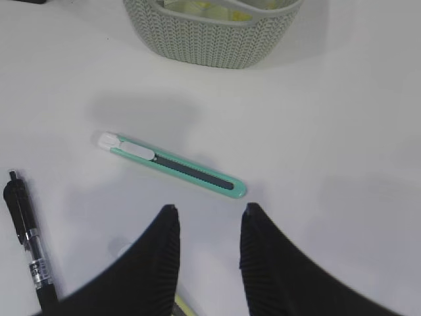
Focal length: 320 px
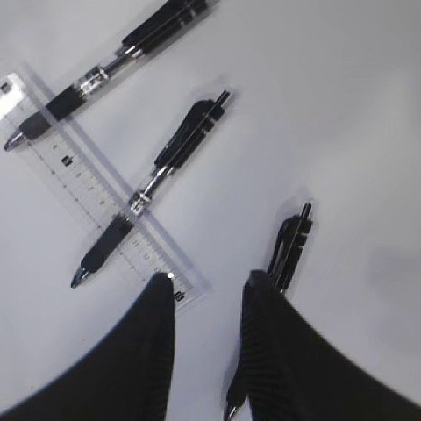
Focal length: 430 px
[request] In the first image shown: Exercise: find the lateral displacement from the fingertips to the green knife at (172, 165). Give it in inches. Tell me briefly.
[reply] Probably 1.1 inches left.
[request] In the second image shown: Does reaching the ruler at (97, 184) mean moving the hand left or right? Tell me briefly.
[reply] That's left.
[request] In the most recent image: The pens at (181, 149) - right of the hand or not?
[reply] No.
